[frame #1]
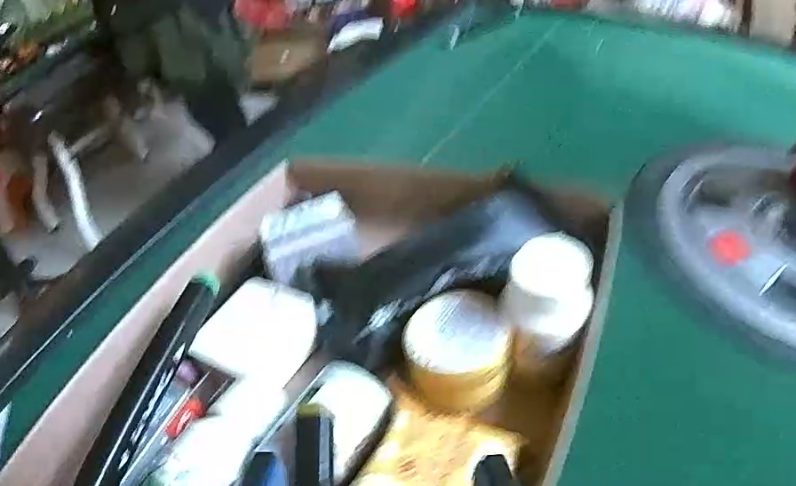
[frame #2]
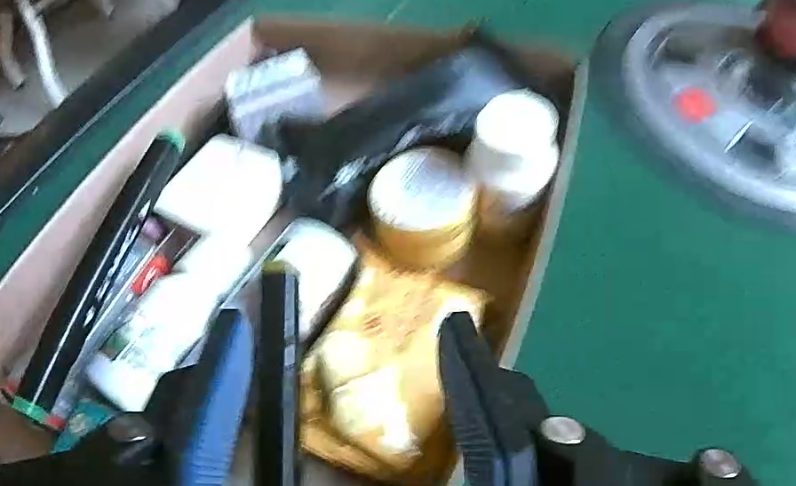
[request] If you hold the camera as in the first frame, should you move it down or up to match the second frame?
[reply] Down.
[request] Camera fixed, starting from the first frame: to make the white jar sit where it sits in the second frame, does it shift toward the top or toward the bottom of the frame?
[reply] Toward the top.
